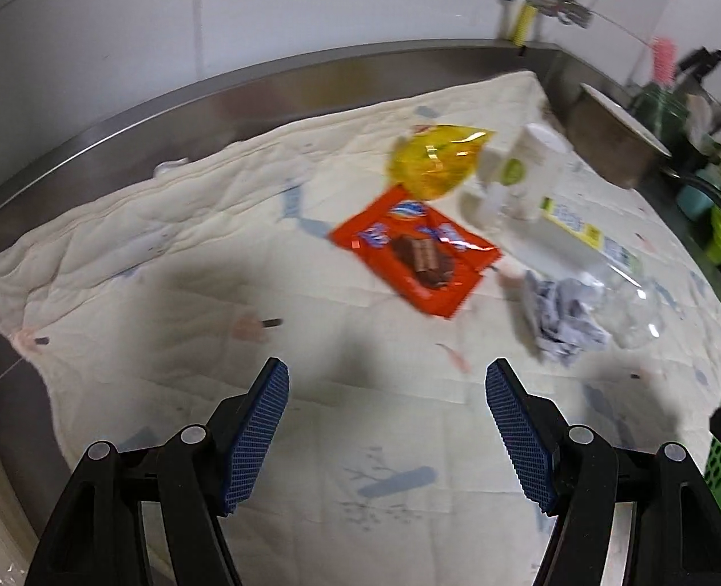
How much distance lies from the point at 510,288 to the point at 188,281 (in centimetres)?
25.4

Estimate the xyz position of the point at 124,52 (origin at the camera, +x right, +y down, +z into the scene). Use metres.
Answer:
(-0.147, -0.140, 0.139)

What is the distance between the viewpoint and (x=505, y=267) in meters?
0.291

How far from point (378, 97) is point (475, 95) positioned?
7.06 inches

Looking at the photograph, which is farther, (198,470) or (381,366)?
(381,366)

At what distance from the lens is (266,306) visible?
0.238 meters

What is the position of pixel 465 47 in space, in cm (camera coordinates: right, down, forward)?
(11.5, -27.9, 31.8)

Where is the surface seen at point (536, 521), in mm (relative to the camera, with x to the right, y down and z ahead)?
(114, 157, 179)

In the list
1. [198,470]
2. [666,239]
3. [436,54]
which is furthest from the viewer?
[666,239]

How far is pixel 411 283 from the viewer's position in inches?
9.65

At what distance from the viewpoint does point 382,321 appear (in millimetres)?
247

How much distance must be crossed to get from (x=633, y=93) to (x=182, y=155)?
0.733m

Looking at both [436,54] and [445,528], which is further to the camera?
[436,54]

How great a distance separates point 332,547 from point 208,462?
0.143m

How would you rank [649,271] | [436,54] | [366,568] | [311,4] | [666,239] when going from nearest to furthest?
[366,568] < [311,4] < [436,54] < [649,271] < [666,239]

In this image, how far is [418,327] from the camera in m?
0.249

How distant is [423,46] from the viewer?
0.285 metres

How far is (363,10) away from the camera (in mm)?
231

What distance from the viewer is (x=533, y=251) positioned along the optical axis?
1.011 feet

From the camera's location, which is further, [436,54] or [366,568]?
[436,54]

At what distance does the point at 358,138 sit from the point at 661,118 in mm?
615

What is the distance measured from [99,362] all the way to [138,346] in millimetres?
34

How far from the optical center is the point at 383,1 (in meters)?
0.233
